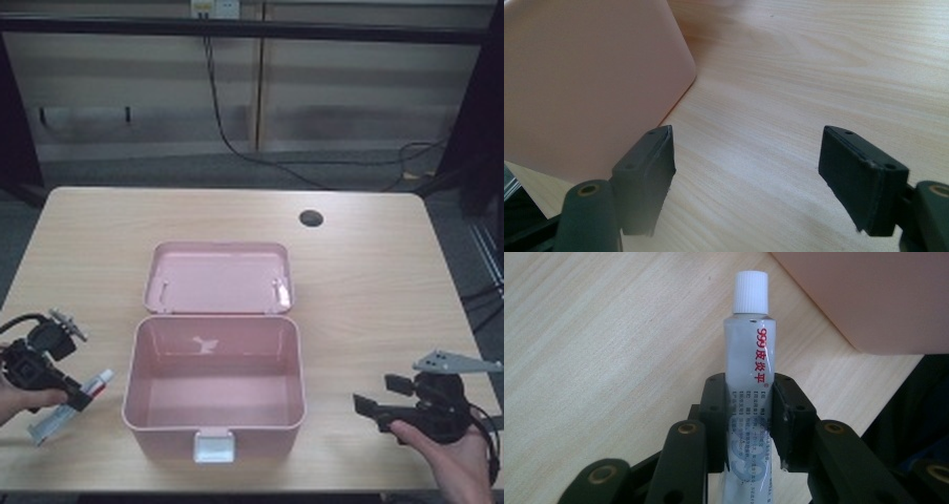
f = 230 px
<question>quick q: the point at (x=860, y=430) farther from cam than the small tube at (x=750, y=356)? Yes or no?</question>
<answer>Yes.</answer>
<question>When you look at this photo, can you tell me which of the two, the point at (x=804, y=328) or the point at (x=764, y=291), is positioned farther away from the camera that took it?</question>
<answer>The point at (x=804, y=328).</answer>
<question>Distance of the point at (x=767, y=374) from the lens?</question>
<answer>Around 4 in.</answer>
